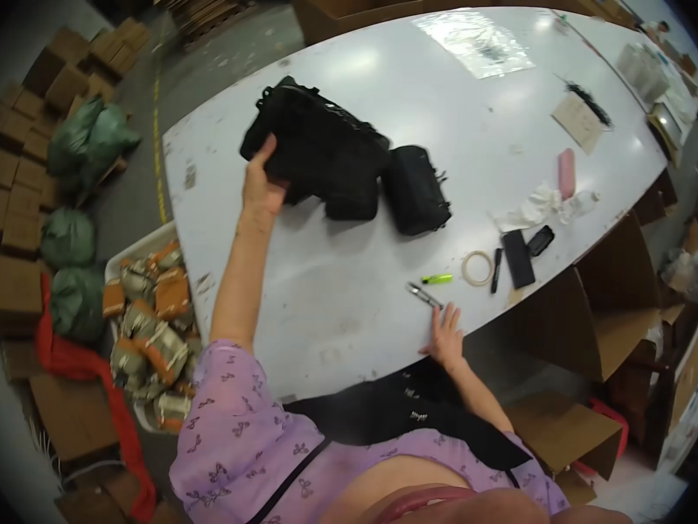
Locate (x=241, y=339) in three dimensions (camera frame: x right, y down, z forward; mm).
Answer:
(-163, 118, 373)

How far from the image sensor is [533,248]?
63.7 centimetres

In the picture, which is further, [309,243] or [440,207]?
[309,243]

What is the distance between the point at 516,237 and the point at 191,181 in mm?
1095

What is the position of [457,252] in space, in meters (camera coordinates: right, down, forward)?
(0.294, -0.026, 0.688)

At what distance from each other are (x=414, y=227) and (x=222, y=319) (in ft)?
1.561

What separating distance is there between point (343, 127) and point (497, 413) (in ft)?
1.761

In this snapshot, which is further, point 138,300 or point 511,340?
point 511,340

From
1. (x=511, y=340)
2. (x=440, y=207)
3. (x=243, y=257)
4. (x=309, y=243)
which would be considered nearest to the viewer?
(x=243, y=257)

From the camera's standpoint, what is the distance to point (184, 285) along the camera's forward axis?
2.774 ft

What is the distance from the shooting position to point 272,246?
74.5 centimetres

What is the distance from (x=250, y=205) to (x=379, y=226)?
1.400 ft

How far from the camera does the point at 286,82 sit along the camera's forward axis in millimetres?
305

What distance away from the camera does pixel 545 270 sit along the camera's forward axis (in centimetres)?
64.8

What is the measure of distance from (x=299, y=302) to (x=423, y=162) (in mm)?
500

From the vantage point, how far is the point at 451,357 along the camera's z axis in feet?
1.834

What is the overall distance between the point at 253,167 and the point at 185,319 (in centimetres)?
76.2

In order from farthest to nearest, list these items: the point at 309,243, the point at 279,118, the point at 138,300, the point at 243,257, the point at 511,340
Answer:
the point at 511,340 > the point at 138,300 > the point at 309,243 > the point at 243,257 > the point at 279,118

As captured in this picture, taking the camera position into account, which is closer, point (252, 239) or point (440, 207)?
point (252, 239)

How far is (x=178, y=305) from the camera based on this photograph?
2.669 ft

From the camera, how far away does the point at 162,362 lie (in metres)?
0.694

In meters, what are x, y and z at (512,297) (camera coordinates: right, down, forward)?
(0.460, 0.100, 0.648)

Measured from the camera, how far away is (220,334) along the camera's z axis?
36.6 cm
